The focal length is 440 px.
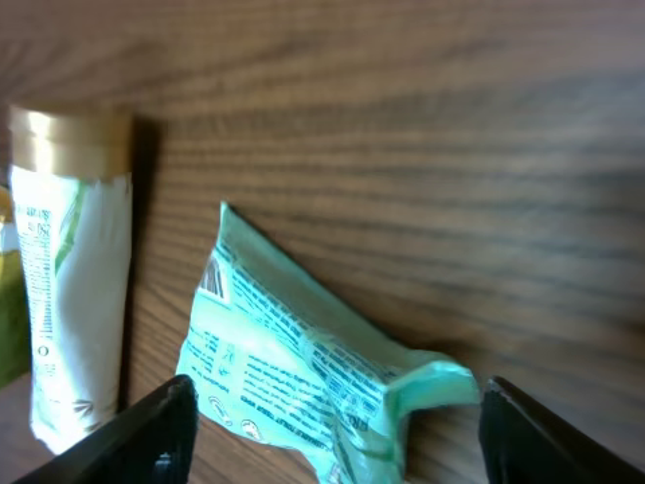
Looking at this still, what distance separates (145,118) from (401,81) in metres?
0.140

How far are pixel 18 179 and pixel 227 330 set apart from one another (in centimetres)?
11.6

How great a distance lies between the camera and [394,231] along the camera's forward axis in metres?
0.146

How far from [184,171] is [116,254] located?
0.054 metres

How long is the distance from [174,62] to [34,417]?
22.1 cm

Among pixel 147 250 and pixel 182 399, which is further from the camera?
pixel 147 250

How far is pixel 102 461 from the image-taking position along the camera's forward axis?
61mm

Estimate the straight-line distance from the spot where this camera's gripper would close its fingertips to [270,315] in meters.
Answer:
0.056

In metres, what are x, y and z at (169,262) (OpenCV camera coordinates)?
(-0.075, 0.010, 0.216)

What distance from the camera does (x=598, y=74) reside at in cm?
11.0

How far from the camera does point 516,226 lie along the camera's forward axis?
12.3cm

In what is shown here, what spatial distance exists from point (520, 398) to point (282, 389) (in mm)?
85

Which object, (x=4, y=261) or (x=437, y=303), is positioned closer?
(x=437, y=303)

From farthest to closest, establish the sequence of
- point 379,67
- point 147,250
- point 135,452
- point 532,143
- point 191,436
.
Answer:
1. point 147,250
2. point 379,67
3. point 532,143
4. point 191,436
5. point 135,452

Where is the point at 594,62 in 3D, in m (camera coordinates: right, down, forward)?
(0.071, -0.047, 0.110)

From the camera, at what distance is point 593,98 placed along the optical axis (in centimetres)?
11.1

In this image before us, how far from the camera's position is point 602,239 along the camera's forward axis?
111 millimetres

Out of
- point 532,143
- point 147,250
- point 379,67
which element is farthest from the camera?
point 147,250

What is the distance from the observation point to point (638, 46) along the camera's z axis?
0.343 feet

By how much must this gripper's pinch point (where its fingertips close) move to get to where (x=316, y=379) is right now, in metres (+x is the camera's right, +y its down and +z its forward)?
(-0.005, 0.009, 0.043)

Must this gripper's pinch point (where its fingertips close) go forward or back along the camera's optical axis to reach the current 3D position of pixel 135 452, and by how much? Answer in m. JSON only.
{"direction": "back", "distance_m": 0.026}

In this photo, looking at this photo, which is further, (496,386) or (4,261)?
(4,261)

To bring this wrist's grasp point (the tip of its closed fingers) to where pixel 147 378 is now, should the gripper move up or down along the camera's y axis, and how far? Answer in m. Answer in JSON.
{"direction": "down", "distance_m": 0.038}

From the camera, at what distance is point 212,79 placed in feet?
0.630

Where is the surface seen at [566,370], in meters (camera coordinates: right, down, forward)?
(0.068, 0.036, 0.118)

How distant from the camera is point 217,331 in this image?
0.161 m

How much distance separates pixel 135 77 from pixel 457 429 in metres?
0.218
